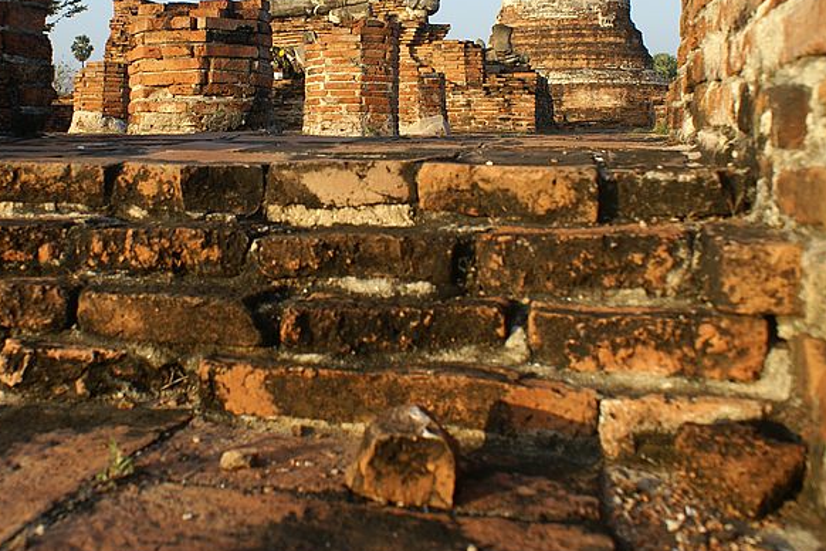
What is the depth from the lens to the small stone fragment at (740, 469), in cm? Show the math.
Edge pixels: (675, 467), (805, 467)
True size across the line of sight ~ 21.8 cm
Size in the image = 805 - 675 = 130 px
Focal length ~ 780 px
Depth = focal length * true size / size in the image = 780 * 21.8 / 130 = 130.8 cm
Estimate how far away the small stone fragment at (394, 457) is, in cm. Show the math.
Edge pixels: (346, 469), (458, 468)
True size across the line of sight ~ 18.9 cm
Size in the image = sqrt((458 - 346)**2 + (469 - 468)**2) = 112 px
Depth = focal length * true size / size in the image = 780 * 18.9 / 112 = 131.6 cm
